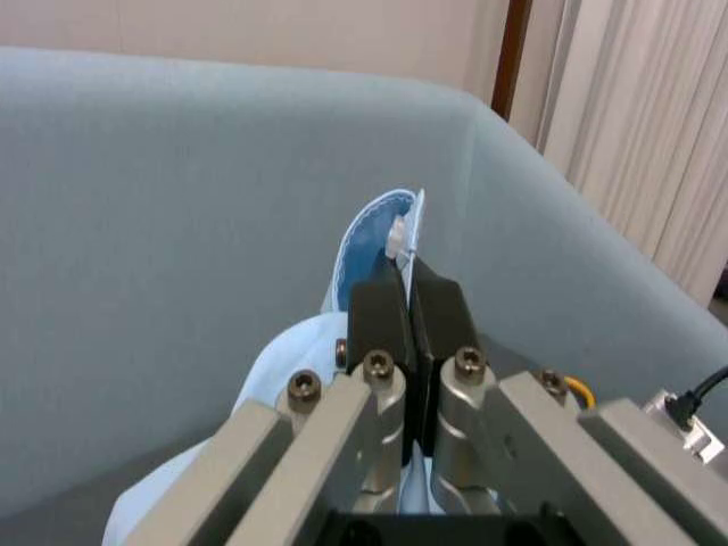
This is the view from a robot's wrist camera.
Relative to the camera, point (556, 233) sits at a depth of 641 mm.
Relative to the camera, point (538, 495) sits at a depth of 68 mm.
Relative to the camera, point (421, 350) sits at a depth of 98 mm.
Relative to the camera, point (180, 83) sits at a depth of 451 mm.
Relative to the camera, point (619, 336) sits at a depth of 580 mm.
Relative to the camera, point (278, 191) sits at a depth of 533 mm.
